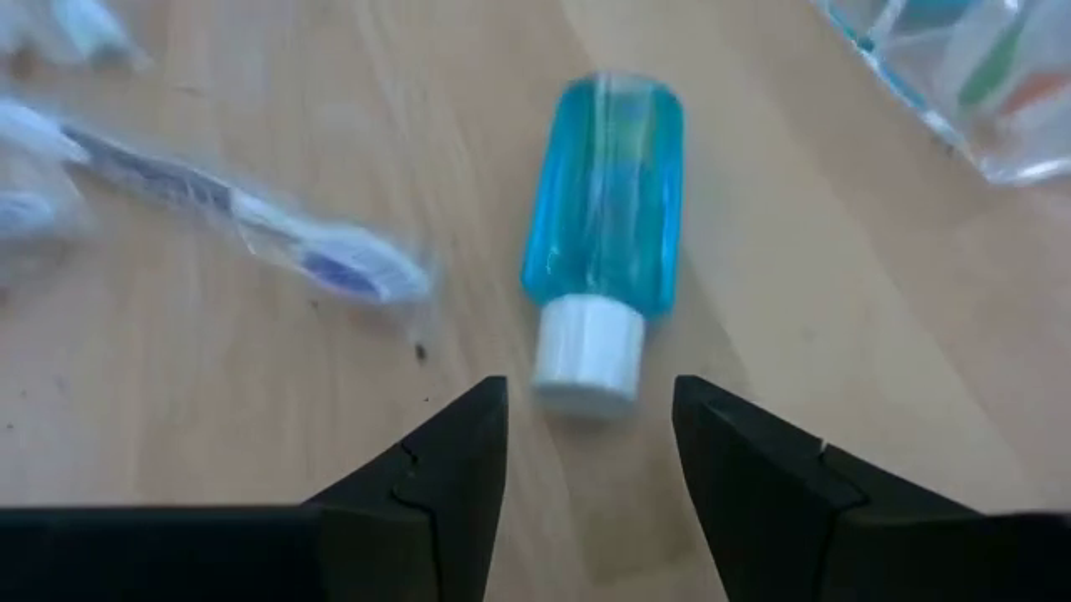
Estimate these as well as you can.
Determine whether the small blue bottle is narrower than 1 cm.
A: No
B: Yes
A

